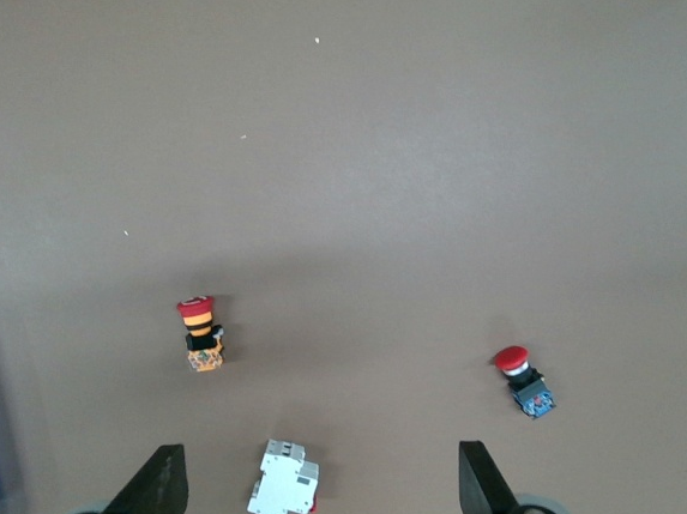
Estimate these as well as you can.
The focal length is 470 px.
fingertip centering move for the white breaker (centimetres):
6.3 left; 20.2 down
the white breaker forward separation from the gripper tips along the tool axis (centimetres):
33.1
